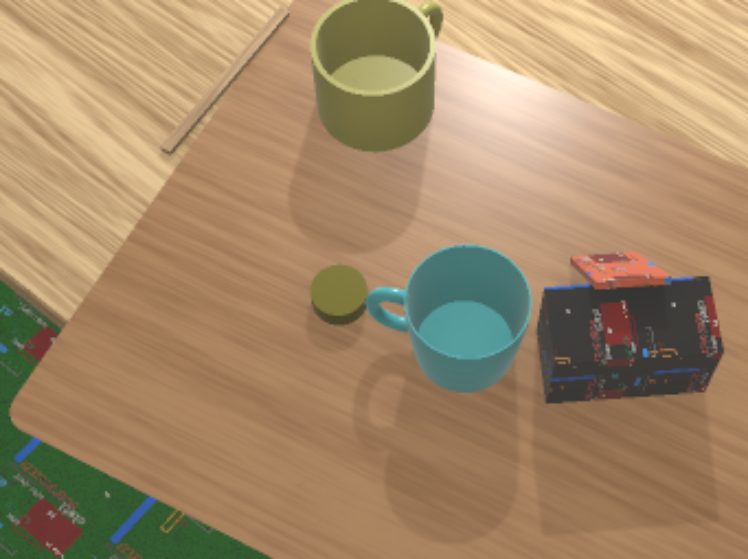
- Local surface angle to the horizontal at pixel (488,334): 0°
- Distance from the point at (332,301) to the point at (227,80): 8.3 inches
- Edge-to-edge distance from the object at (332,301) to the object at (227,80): 6.1 inches
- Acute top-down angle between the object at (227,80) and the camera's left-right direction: 57°
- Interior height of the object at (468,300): 2.7 inches
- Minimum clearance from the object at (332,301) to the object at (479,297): 0.6 inches
